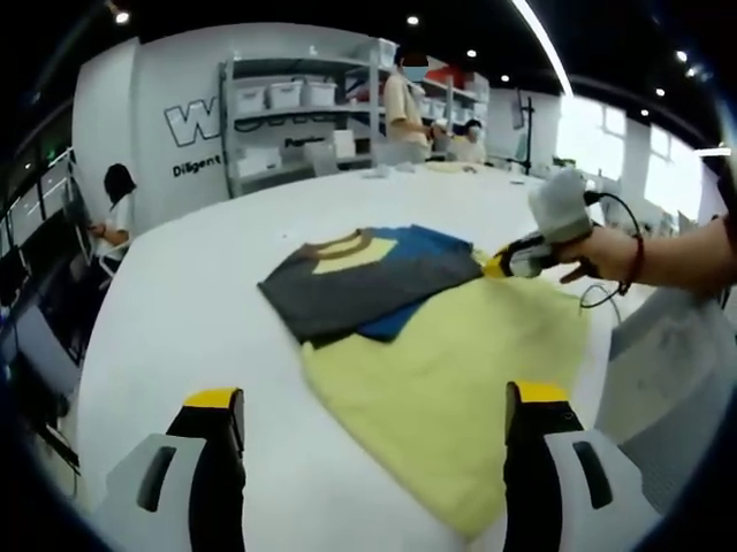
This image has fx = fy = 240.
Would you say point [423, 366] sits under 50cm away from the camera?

yes

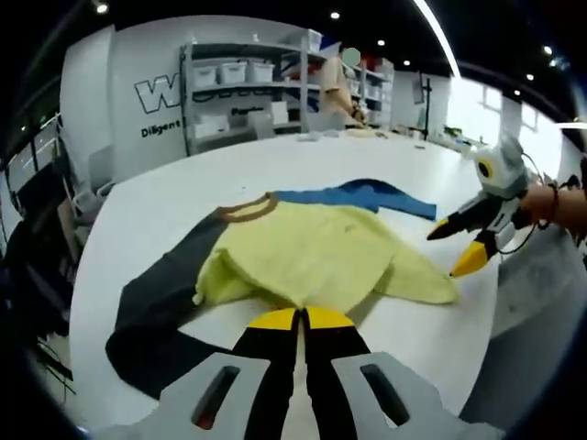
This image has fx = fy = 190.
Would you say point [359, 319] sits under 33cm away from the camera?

yes

